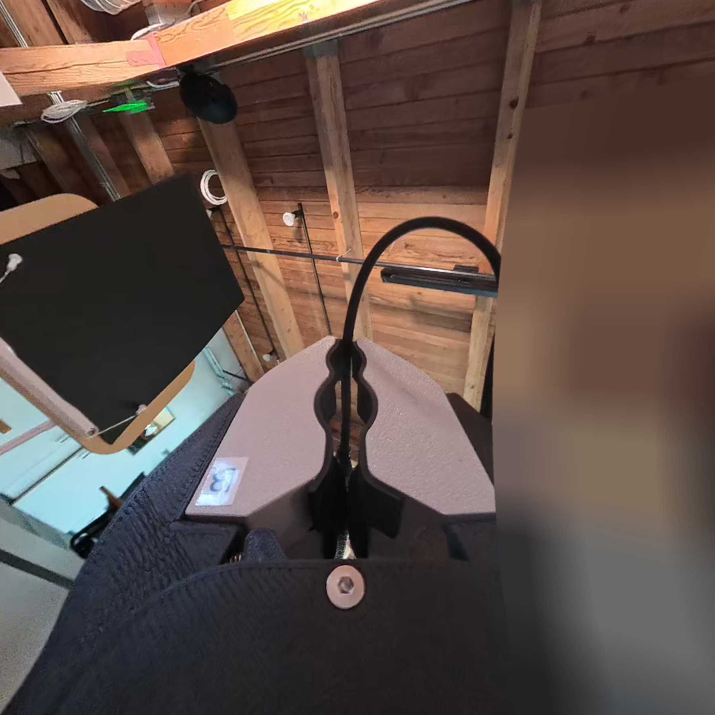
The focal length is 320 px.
What's the camera depth reading for the spot at <220, 109>?
=> 2.47 m
Which sits closer to the camera, the spot at <199, 174> or the spot at <209, 81>, in this frame?
=> the spot at <209, 81>
Can you tell how far the spot at <162, 378> is from the camera?
=> 0.57 m
Tell me how far into the scene the spot at <677, 55> sits, measured from the camera.
=> 1.60 m
